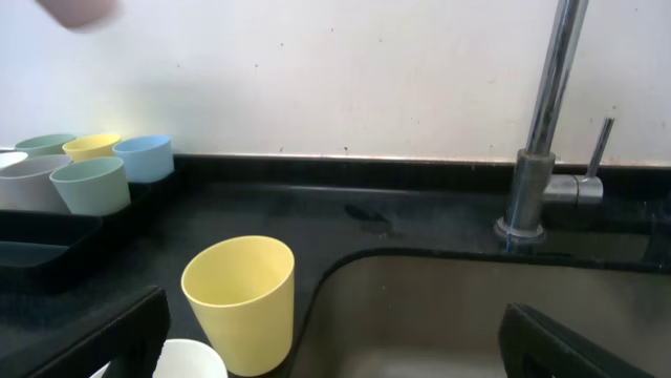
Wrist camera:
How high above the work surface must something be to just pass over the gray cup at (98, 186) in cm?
9.0 centimetres
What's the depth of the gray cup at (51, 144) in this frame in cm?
54.2 centimetres
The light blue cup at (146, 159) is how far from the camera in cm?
47.5 centimetres
